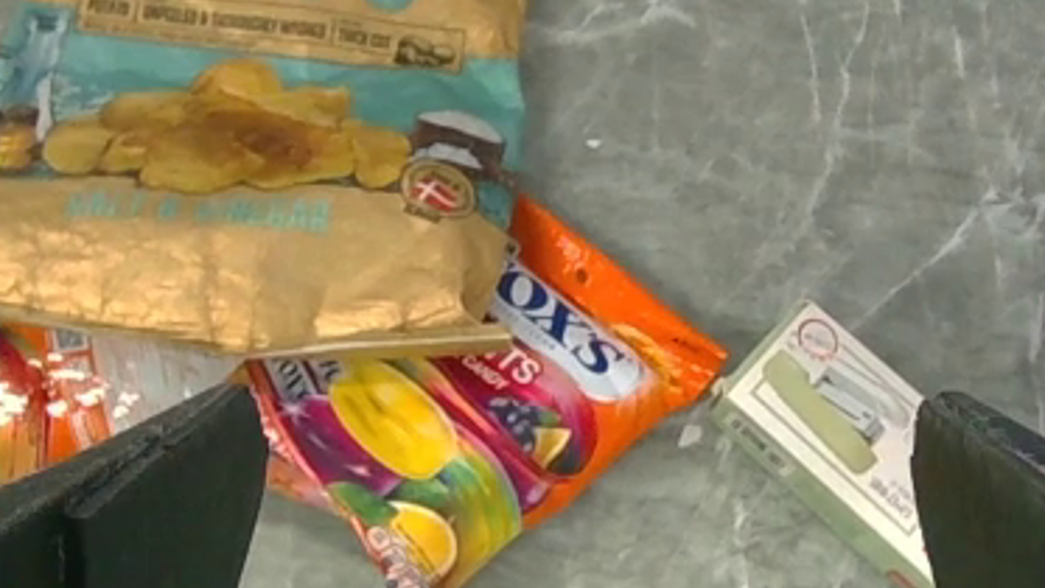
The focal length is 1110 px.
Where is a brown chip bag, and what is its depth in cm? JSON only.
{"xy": [236, 141], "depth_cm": 41.7}
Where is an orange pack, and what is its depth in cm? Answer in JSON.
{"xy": [444, 457], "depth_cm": 37.2}
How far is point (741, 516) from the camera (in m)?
0.44
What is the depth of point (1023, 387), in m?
0.47
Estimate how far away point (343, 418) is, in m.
0.38
